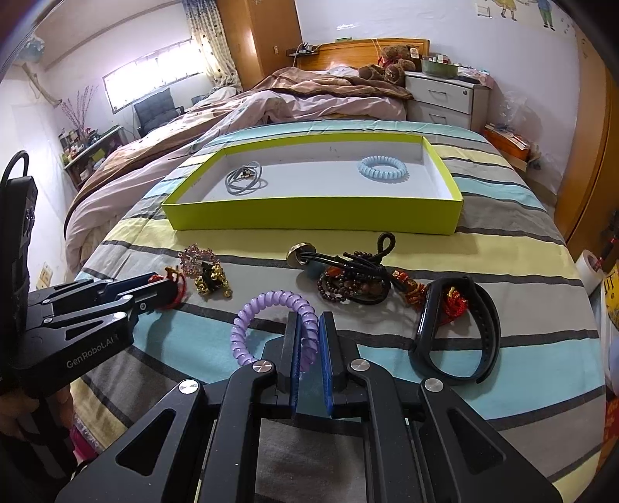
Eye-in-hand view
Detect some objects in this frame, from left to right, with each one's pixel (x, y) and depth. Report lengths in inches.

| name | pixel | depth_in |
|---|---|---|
| black chair | [156, 110] | 72.0 |
| gold hair claw clip | [204, 267] | 6.9 |
| green shallow box | [314, 181] | 9.8 |
| black hair tie | [357, 267] | 5.4 |
| light blue spiral hair tie | [367, 167] | 9.4 |
| white nightstand | [463, 104] | 30.7 |

